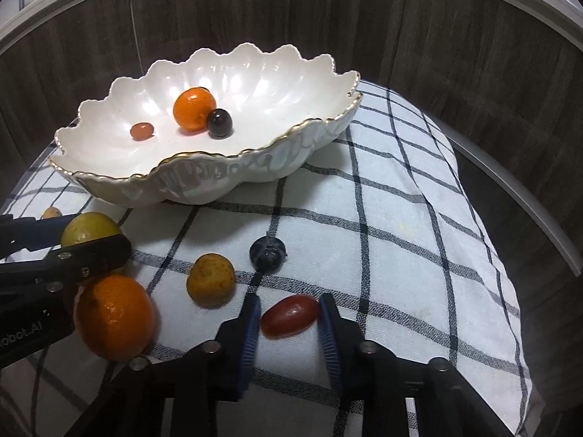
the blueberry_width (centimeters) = 2.1
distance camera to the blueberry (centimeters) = 13.6
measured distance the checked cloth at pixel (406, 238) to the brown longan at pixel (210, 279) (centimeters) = 12.5
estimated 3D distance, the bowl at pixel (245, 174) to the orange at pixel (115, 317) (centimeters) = 10.0
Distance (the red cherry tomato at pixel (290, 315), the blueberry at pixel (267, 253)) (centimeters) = 3.8
